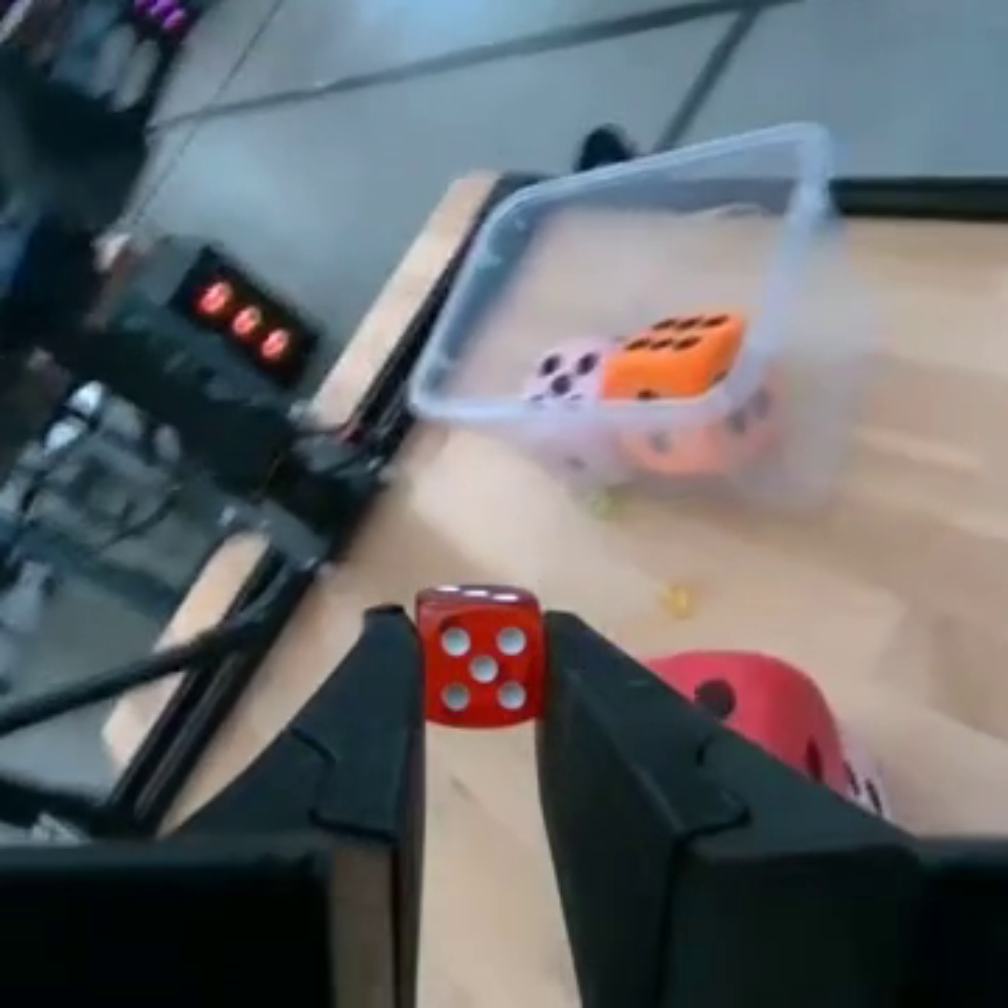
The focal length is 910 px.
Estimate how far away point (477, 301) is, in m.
0.658
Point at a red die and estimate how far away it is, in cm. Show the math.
Pixel: (480, 631)
Edges: (480, 586), (480, 726)
Size in the image = 726 - 586 = 140 px
True size: about 1.6 cm
Depth = focal length * true size / size in the image = 910 * 1.6 / 140 = 10.4 cm
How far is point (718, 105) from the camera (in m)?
2.119
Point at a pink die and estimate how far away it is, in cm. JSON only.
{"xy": [567, 368], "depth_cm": 62.7}
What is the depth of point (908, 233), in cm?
58.8
